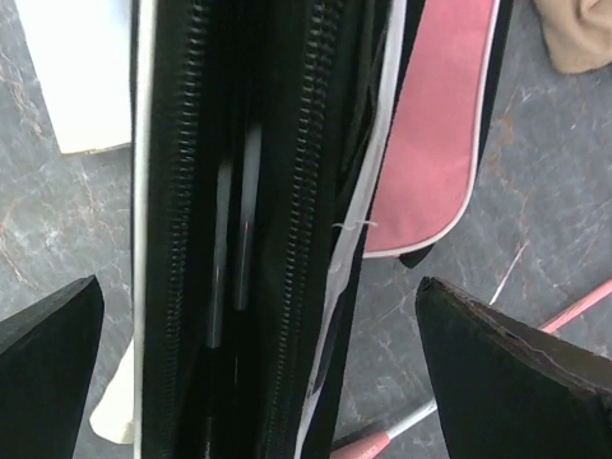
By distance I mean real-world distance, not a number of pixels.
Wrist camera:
As the crow flies, the point at (371, 279) to the point at (37, 245) is twenty centimetres.
The segment joining the point at (552, 174) and the point at (455, 3) has a length of fourteen centimetres.
From the camera, the point at (371, 279) is more distant than the point at (167, 60) by twenty-six centimetres.
Along the camera's viewing axis, the point at (579, 207) is thirty-six centimetres out.
